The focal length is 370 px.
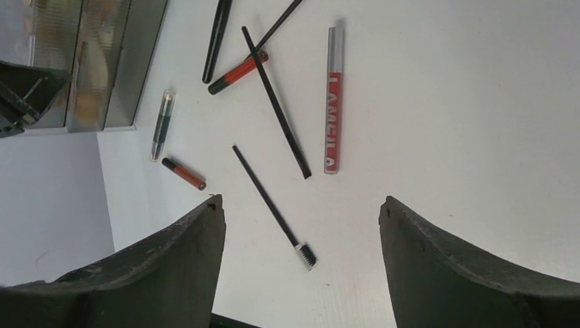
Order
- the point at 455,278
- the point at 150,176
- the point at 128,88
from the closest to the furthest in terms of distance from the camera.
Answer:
the point at 455,278, the point at 128,88, the point at 150,176

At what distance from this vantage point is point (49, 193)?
0.779 metres

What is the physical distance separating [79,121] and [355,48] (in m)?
0.460

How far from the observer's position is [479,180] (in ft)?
0.853

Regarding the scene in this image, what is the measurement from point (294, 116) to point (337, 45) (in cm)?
8.8

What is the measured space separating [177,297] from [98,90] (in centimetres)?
55.6

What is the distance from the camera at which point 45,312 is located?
0.047 metres

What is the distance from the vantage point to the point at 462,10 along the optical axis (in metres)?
0.255

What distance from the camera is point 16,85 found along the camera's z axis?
393 mm

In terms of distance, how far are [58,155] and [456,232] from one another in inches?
31.85

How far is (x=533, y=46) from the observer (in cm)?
22.7

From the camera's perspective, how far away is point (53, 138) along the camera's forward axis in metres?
0.795

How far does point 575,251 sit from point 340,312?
0.216m

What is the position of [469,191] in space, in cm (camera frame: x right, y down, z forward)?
(13.3, 2.0, 26.6)

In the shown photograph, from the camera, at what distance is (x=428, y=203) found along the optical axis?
11.41 inches

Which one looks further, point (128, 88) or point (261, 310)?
point (128, 88)

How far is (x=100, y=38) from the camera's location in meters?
0.511

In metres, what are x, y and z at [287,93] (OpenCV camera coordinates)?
(-0.002, -0.074, 0.386)

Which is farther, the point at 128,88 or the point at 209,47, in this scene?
the point at 128,88

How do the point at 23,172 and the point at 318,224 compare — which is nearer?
the point at 318,224

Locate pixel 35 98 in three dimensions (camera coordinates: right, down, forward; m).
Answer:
(-0.275, -0.071, 0.410)

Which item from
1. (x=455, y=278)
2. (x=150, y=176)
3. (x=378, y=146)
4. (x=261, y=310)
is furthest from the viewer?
(x=150, y=176)

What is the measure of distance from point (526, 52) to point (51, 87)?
46.8 cm
